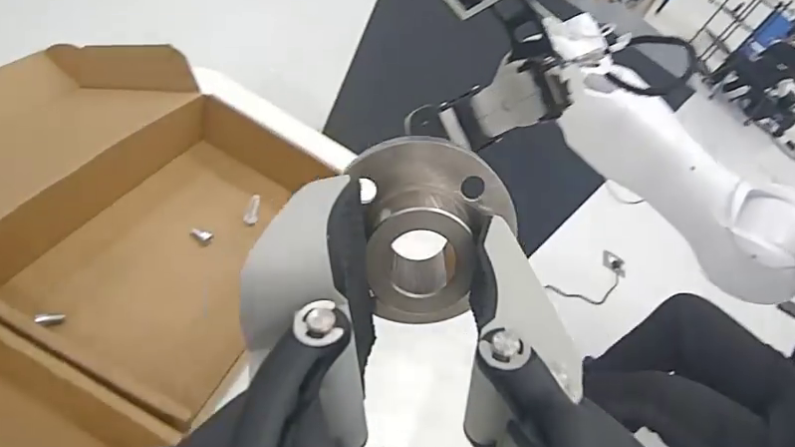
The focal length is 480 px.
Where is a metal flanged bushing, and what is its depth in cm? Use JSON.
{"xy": [432, 202], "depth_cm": 13.0}
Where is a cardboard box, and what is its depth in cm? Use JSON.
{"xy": [56, 184], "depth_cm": 39.8}
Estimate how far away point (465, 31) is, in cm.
110.1
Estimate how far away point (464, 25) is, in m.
1.095
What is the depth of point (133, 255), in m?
0.454
